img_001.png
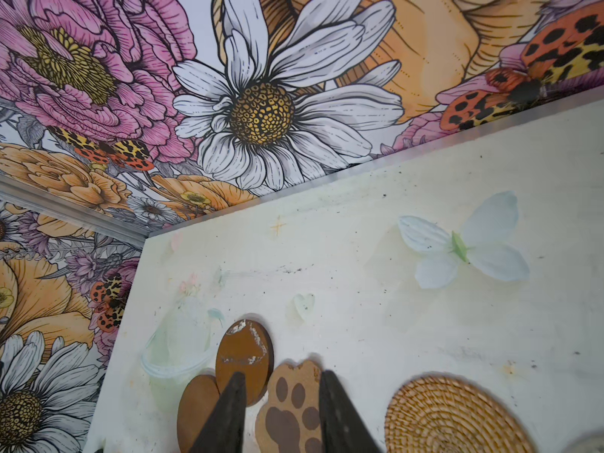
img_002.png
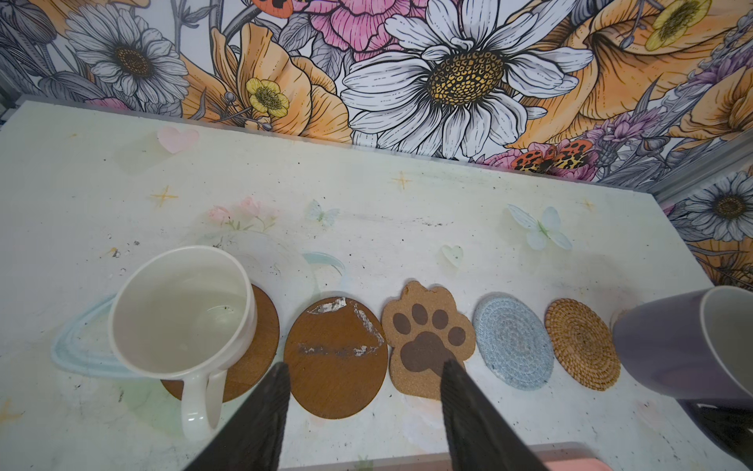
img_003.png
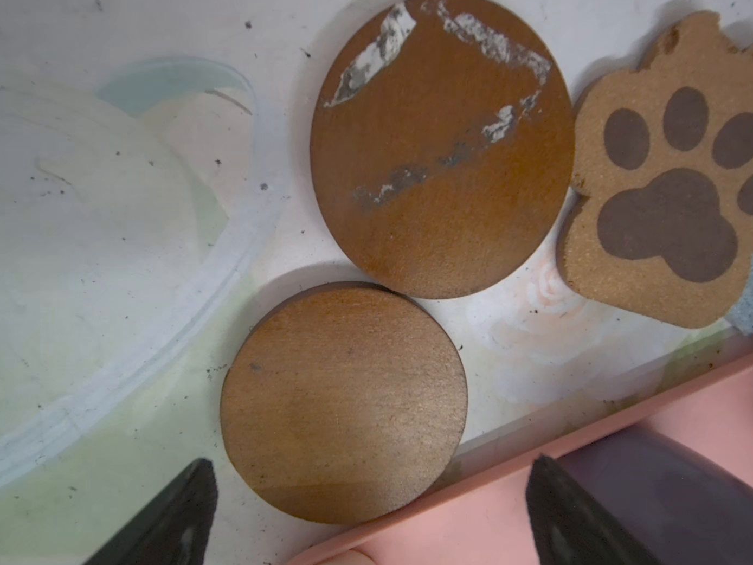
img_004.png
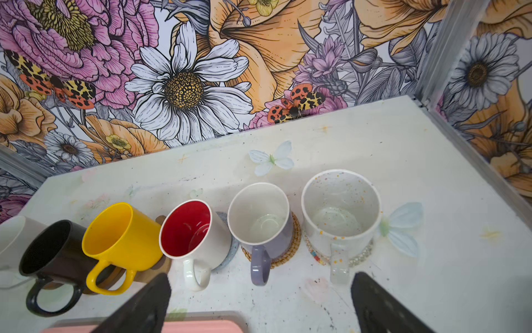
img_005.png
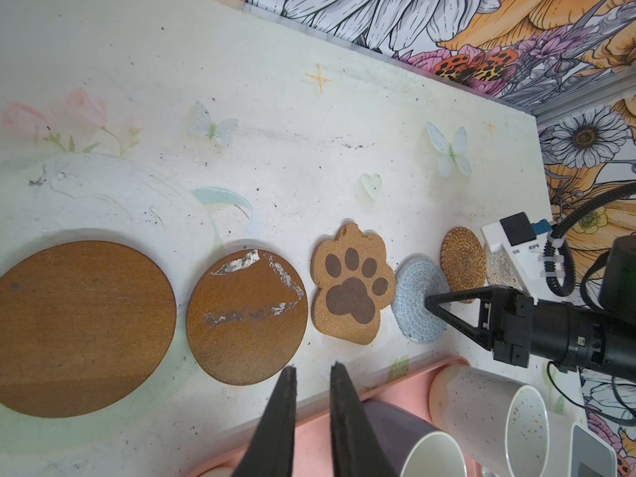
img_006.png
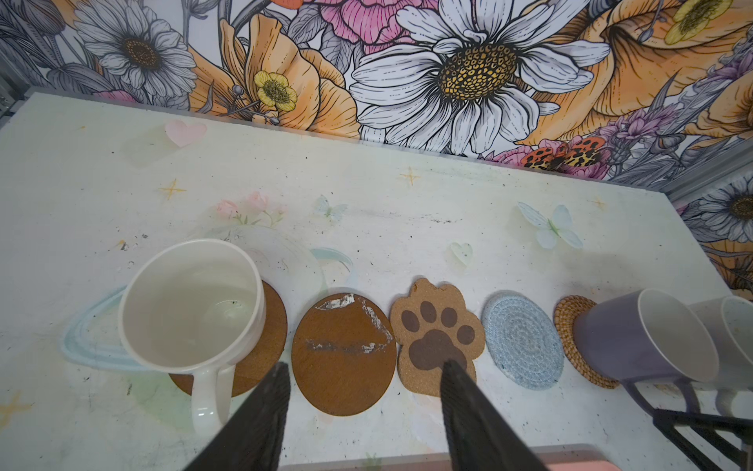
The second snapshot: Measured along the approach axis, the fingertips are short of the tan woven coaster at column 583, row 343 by 18.7 cm.
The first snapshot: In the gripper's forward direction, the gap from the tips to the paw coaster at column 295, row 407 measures 12.0 cm.
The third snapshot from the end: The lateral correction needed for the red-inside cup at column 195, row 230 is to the left.
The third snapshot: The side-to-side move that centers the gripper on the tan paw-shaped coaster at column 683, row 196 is 14.2 cm to the right.
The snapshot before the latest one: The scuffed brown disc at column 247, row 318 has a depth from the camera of 23.9 cm.
